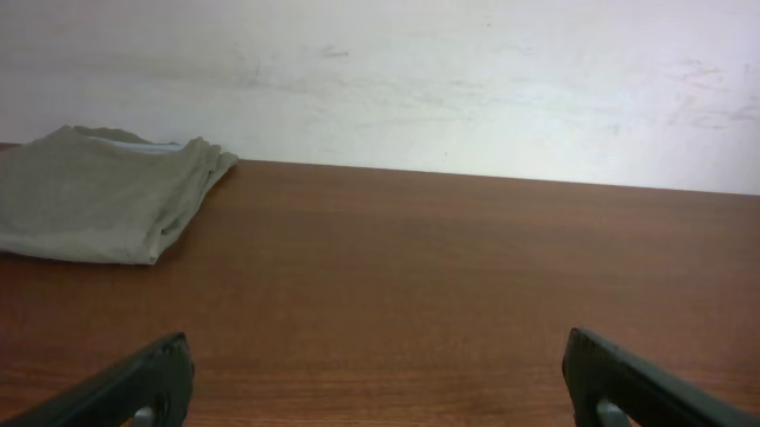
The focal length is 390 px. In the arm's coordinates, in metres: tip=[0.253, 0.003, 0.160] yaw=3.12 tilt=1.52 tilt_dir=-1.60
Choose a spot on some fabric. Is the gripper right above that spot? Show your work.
Fabric: at (101, 201)
Where the gripper would land: below the picture
Gap right in the picture ≈ -0.279 m
Gap up in the picture ≈ 0.287 m
Picture right, in the arm's axes = (cos(yaw), sin(yaw)) = (cos(3.12), sin(3.12)) = (-1.000, 0.022)
Picture up, in the arm's axes = (-sin(yaw), cos(yaw)) = (-0.022, -1.000)
Move = gap right · picture right + gap up · picture up = -0.279 · (-1.000, 0.022) + 0.287 · (-0.022, -1.000) = (0.273, -0.293) m
Goal = tip + move = (0.253, 0.003) + (0.273, -0.293) = (0.526, -0.290) m
Distance to move = √(0.273² + (-0.293)²) = 0.400 m
Lined up (within 0.02 m)? 0.400 ≥ 0.02, so no
